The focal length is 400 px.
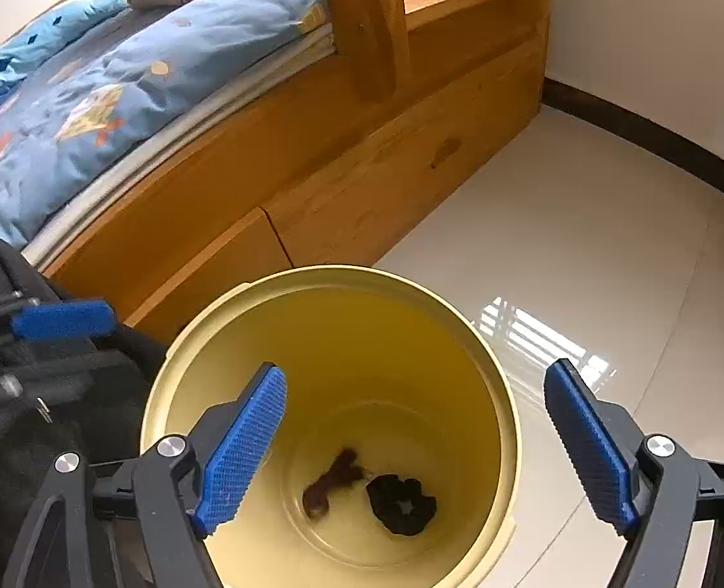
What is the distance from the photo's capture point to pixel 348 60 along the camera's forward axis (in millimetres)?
409

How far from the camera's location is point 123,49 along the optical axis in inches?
17.11

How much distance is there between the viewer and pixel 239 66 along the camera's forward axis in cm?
35.3

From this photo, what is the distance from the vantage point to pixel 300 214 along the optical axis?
0.481 meters

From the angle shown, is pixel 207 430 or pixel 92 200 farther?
pixel 92 200

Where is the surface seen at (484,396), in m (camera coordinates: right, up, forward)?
(0.087, -0.075, 0.273)

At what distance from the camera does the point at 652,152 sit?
2.239 ft

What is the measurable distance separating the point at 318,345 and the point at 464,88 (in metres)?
0.461

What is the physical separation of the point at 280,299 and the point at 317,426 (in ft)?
0.759

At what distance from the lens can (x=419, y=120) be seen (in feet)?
1.759

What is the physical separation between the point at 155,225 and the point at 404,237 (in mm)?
433

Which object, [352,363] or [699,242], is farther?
[699,242]

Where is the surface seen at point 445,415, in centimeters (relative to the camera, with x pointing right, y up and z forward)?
(9.3, -14.0, 43.7)

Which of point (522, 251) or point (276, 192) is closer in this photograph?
point (276, 192)

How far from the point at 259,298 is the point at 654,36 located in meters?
0.842

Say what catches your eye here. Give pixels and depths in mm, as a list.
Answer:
- blue quilt [108, 98]: 345 mm
- yellow bin [174, 378]: 304 mm
- black crumpled scrap [403, 503]: 427 mm
- brown scrap [332, 482]: 465 mm

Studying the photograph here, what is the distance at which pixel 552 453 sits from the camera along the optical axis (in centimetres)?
44.7

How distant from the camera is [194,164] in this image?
1.181 ft
